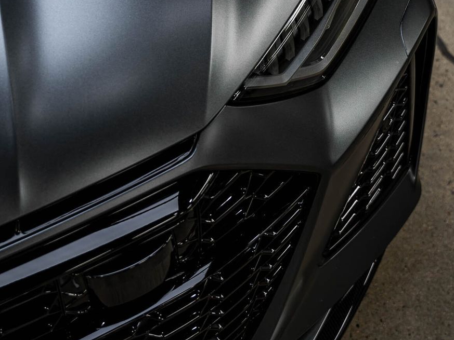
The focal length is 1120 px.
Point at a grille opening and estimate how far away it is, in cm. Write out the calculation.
Pixel: (390, 146)
Endpoints: (328, 255), (434, 22)
Span in the image = √((434 - 328)² + (255 - 22)²) = 256 px
True span ≈ 52.9 cm
Distance = focal length × true span / span in the image = 1120 × 52.9 / 256 = 231.4 cm
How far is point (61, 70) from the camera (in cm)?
190.1
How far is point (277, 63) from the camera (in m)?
2.069
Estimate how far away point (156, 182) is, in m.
1.927
